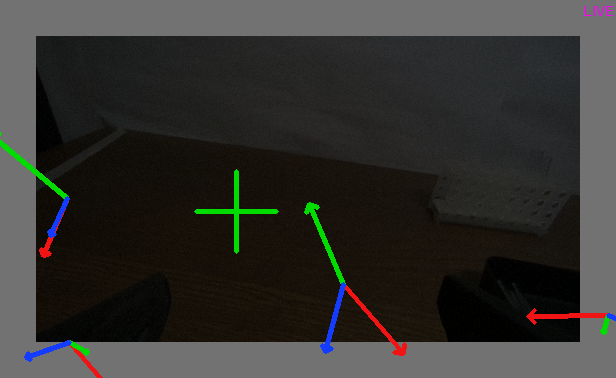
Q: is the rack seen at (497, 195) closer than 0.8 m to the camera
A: yes
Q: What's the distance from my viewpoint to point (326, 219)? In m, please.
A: 0.431 m
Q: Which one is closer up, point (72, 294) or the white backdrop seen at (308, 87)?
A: point (72, 294)
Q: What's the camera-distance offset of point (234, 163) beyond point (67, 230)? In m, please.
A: 0.212 m
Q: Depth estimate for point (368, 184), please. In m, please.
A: 0.546 m
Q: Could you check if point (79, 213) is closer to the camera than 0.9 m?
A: yes
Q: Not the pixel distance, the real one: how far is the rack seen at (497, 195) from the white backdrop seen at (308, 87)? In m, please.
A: 0.392 m
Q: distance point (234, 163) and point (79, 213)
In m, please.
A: 0.266 m
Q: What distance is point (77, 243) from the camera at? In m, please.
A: 0.337 m
